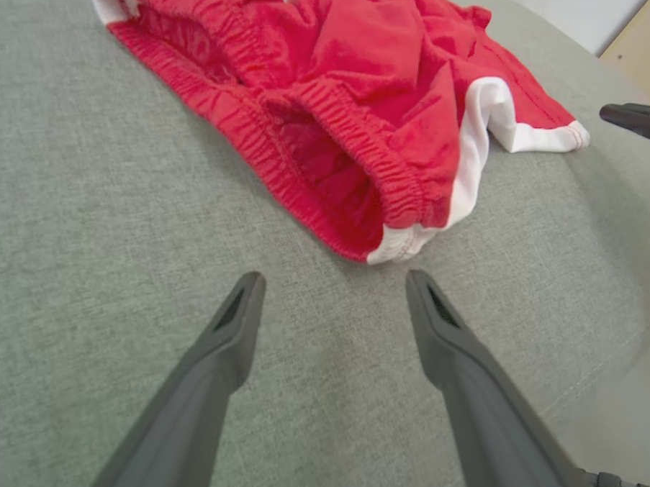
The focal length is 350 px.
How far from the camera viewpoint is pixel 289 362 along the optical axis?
11.8cm

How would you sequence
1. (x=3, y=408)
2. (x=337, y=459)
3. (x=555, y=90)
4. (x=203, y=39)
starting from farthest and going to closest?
1. (x=555, y=90)
2. (x=203, y=39)
3. (x=337, y=459)
4. (x=3, y=408)

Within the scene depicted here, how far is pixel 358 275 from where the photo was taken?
0.142m

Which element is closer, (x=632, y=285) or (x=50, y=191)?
(x=50, y=191)

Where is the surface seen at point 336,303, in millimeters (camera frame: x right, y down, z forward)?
(4, 23, 134)

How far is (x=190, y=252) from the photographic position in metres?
0.123

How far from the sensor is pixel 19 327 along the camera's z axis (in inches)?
3.83

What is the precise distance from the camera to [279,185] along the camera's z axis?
0.143 m

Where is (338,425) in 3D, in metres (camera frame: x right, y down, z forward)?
(0.004, 0.058, 0.115)

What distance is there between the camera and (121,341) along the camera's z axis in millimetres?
104

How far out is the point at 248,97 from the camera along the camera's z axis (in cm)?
13.8

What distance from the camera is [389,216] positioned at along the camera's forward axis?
4.89 inches

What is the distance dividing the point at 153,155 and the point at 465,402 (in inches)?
5.19

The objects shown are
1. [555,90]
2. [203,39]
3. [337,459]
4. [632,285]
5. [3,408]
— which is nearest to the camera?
[3,408]

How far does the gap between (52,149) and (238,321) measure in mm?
103

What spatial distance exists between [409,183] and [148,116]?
110mm

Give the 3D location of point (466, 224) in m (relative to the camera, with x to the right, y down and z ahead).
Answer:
(0.071, -0.010, 0.177)

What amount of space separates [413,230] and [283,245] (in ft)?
0.165

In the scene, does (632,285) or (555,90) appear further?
(555,90)

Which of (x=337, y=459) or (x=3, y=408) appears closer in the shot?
(x=3, y=408)

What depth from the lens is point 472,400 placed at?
6.5cm

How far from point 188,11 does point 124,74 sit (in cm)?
4.2

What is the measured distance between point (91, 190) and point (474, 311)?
6.21 inches
